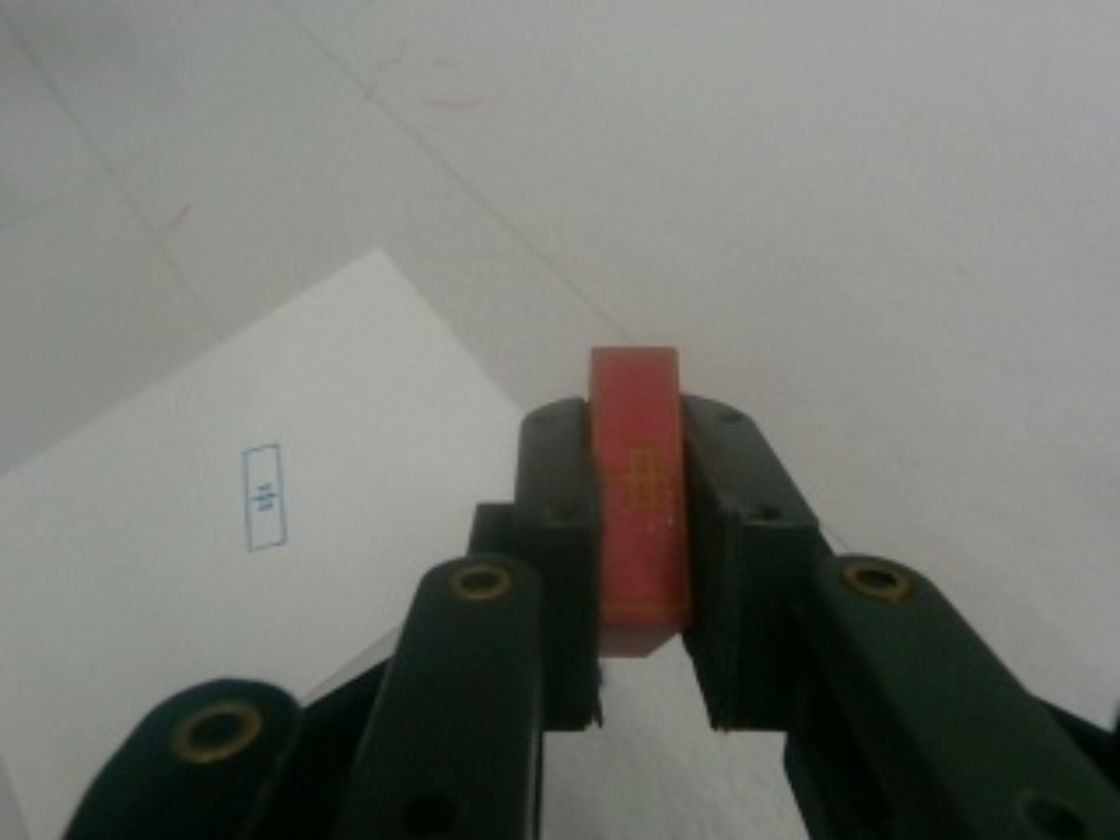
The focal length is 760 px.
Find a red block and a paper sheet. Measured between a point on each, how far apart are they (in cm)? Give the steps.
Red block: at (631, 372), depth: about 10.4 cm
Paper sheet: at (204, 547), depth: about 19.5 cm
Gap in the image plane: about 10.9 cm
Depth gap = 19.5 - 10.4 = 9.1 cm
Total distance = sqrt(gap in the image plane^2 + depth gap^2) = sqrt(10.9^2 + 9.1^2) = 14.2 cm
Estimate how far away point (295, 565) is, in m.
0.190
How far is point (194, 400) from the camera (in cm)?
21.7
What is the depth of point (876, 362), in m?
0.204
